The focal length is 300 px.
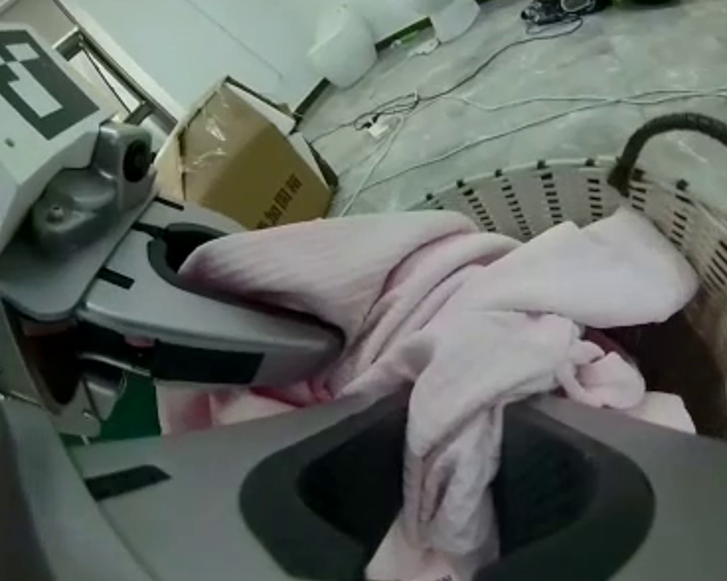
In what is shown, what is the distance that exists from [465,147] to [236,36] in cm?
250.3

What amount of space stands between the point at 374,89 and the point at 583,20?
1.353 m

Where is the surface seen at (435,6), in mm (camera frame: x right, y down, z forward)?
(322, -1731, 1309)

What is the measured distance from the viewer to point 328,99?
2323 millimetres

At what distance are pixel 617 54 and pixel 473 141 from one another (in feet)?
2.132

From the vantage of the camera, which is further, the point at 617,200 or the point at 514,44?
the point at 514,44

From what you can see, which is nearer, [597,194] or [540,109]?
[597,194]

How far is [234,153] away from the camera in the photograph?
0.927m

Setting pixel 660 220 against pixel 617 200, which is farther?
pixel 617 200

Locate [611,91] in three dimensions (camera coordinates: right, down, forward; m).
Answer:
(0.705, -0.587, 0.551)

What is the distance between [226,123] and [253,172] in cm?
19.0

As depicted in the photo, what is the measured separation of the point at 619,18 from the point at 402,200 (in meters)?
1.269

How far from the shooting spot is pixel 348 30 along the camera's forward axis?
1860 millimetres

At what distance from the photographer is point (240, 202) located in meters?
0.975

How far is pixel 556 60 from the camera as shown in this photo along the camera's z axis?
0.763 metres

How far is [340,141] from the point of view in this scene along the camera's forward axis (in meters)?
1.610

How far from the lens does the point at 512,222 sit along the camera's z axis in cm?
26.5

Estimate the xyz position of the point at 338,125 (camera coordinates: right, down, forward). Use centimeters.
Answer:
(-20.5, -104.3, 178.2)

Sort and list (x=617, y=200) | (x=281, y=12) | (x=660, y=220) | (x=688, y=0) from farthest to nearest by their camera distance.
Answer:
(x=281, y=12), (x=688, y=0), (x=617, y=200), (x=660, y=220)

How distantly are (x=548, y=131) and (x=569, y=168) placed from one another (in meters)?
0.707

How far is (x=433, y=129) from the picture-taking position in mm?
1055

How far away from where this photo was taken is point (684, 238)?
0.121 m

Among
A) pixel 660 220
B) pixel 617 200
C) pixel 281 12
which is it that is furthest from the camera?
pixel 281 12
